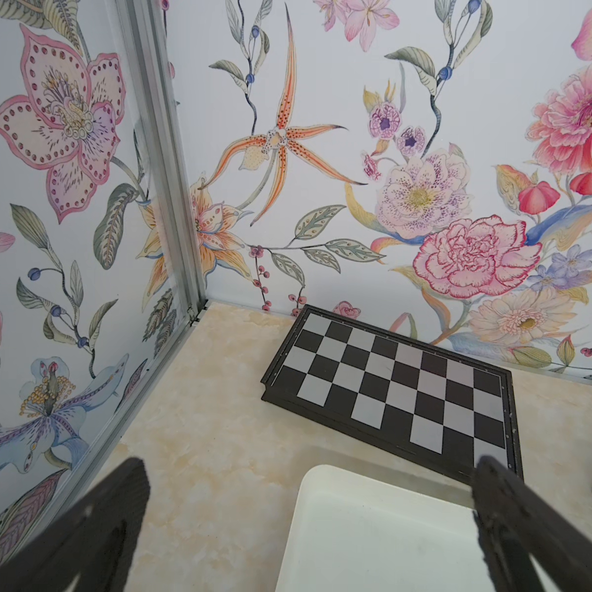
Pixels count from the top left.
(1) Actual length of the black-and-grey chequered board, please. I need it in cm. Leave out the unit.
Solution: 31.2
